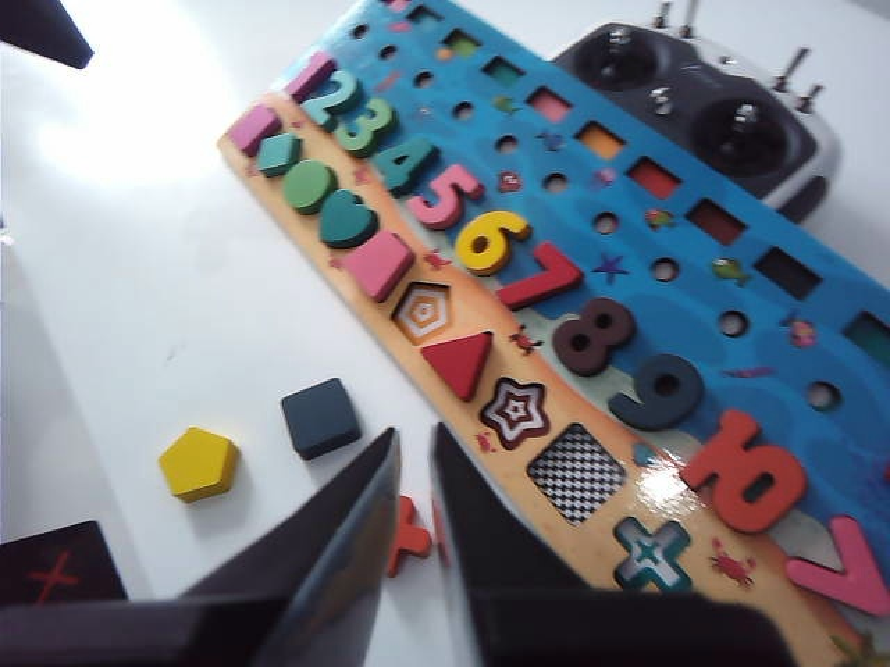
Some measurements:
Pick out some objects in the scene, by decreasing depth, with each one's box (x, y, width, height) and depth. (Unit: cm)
green circle block: [282, 160, 55, 54]; 37.9 cm
green heart block: [320, 189, 58, 60]; 35.8 cm
pink trapezoid block: [342, 231, 72, 71]; 34.1 cm
black remote controller: [555, 0, 285, 222]; 33.1 cm
yellow number six: [455, 211, 78, 64]; 33.1 cm
red triangle block: [420, 331, 72, 71]; 30.9 cm
yellow pentagon block: [159, 427, 80, 76]; 30.5 cm
red cross block: [387, 496, 45, 82]; 28.0 cm
colorful wooden puzzle board: [220, 0, 670, 666]; 27.8 cm
red number ten: [680, 410, 127, 124]; 25.3 cm

